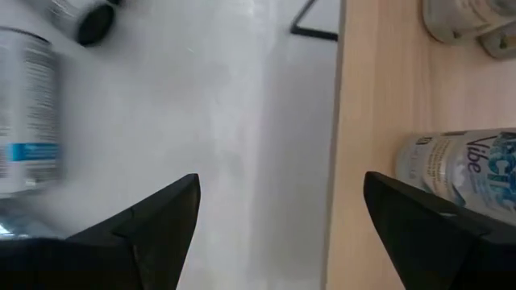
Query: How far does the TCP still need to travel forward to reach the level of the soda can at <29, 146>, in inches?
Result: Close to 5.1 inches.
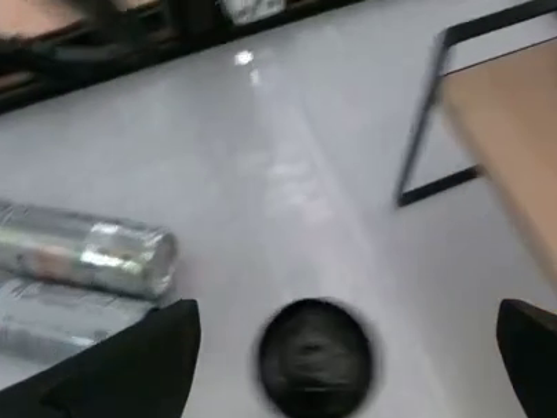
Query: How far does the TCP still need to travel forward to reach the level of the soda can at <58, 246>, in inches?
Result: Close to 8.3 inches.
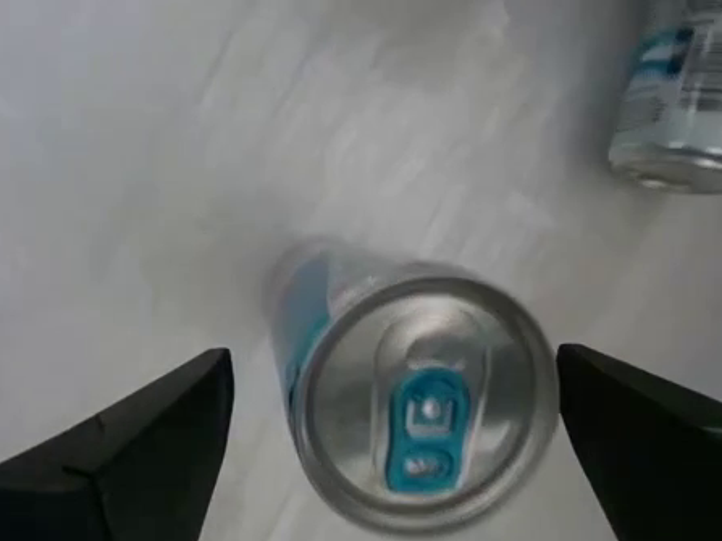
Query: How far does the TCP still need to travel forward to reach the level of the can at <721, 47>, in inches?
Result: Close to 4.5 inches.
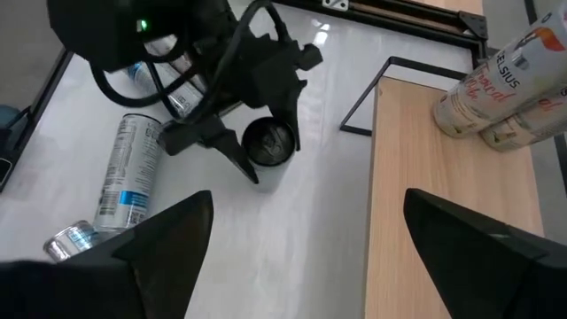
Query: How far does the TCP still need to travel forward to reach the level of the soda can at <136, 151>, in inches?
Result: Close to 10.1 inches.
